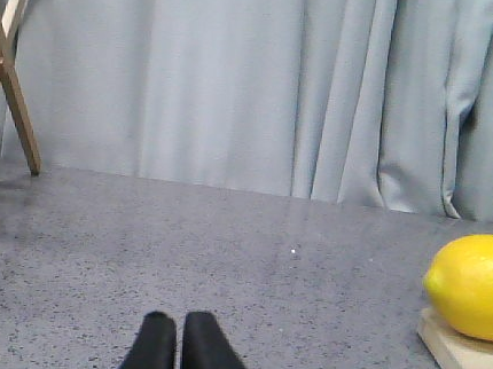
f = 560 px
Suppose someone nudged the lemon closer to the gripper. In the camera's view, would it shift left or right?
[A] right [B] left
[B]
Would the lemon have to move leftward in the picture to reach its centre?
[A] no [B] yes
[B]
